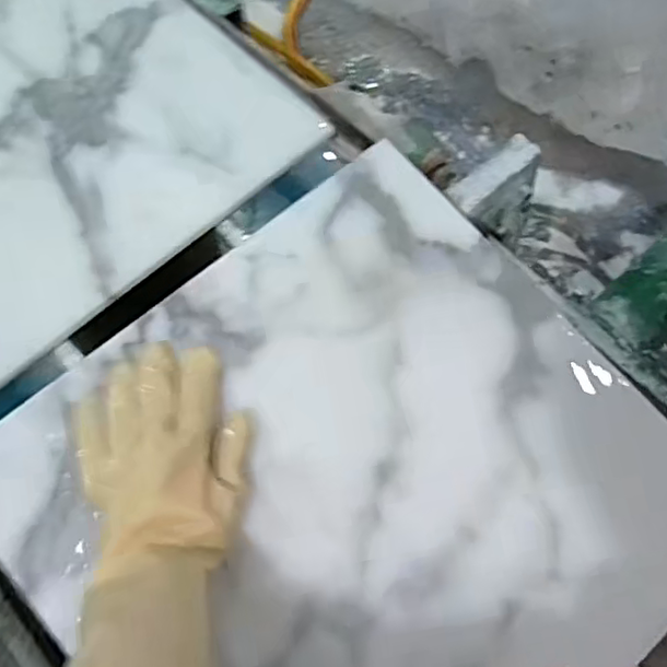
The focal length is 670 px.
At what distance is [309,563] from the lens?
1.617ft

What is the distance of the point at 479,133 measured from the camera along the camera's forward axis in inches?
62.68

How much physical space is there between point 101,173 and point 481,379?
0.412 metres

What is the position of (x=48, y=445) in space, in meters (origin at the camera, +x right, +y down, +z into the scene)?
(-0.214, 0.088, 0.530)

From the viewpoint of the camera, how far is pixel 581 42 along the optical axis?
1.666 meters

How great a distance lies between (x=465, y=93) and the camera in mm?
1632

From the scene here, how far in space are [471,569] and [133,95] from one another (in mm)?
557

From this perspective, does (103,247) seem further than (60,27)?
No

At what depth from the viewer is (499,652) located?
1.541 feet

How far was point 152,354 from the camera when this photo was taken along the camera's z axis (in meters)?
0.545

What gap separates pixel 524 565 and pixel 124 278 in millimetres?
421

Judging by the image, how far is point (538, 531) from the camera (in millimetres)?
498

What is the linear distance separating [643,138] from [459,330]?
1.293 m

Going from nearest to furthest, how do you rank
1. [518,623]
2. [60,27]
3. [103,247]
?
[518,623], [103,247], [60,27]

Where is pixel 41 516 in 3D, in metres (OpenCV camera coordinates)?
(-0.214, 0.138, 0.513)

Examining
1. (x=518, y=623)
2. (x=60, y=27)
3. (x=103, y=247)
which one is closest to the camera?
(x=518, y=623)

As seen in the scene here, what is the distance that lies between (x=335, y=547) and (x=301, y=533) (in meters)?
0.028

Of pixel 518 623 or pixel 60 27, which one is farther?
pixel 60 27

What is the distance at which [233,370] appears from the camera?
1.778ft

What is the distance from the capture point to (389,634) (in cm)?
47.7

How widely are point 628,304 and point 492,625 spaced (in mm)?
370

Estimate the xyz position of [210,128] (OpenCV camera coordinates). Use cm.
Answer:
(-11.7, -19.9, 68.2)
